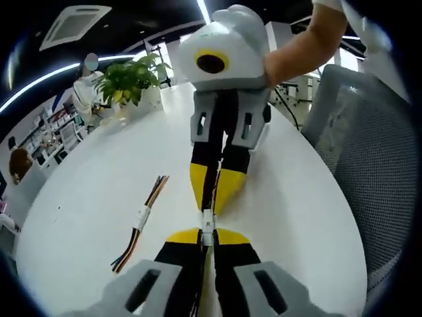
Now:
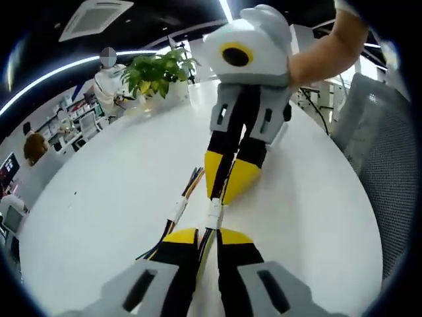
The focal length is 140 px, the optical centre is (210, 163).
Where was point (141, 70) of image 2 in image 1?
[114, 79]
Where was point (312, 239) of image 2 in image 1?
[272, 243]
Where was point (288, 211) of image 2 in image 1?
[246, 215]
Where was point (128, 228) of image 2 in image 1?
[104, 237]
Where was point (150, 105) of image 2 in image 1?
[124, 113]
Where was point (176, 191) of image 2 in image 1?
[142, 200]
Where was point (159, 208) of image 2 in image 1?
[127, 217]
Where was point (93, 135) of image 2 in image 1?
[74, 145]
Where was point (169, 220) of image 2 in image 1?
[134, 229]
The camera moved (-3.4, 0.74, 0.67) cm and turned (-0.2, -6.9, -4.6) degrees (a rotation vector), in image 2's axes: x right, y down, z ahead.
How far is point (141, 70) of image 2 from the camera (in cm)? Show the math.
In image 1: (114, 79)
Lens distortion: too large to triangulate
Depth by eye ≈ 46.3 cm
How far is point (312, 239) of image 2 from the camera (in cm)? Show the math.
In image 1: (272, 243)
Lens distortion: too large to triangulate
Depth by eye ≈ 9.4 cm
